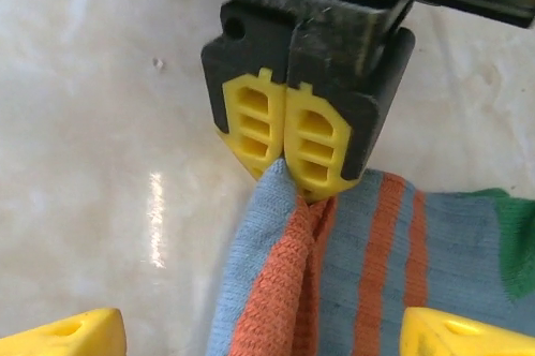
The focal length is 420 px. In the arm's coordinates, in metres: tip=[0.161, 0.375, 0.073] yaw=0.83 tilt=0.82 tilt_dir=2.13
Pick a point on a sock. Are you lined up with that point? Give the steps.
Sock: pixel (502, 247)
Where the gripper would land, going straight down: (230, 326)
Error right in the picture: about 0.120 m
Error up in the picture: about 0.030 m
Picture right, in the arm's axes = (cos(yaw), sin(yaw)) = (cos(0.83), sin(0.83)) = (0.675, 0.738)
Picture up, in the arm's axes = (-sin(yaw), cos(yaw)) = (-0.738, 0.675)
Move = error right * picture right + error up * picture up = 0.120 * (0.675, 0.738) + 0.030 * (-0.738, 0.675) = (0.059, 0.109) m
Target = tip + move = (0.161, 0.375) + (0.059, 0.109) = (0.220, 0.484) m
Length of the move = sqrt(0.059^2 + 0.109^2) = 0.124 m
Lined up (within 0.02 m)? 0.124 >= 0.02, so no
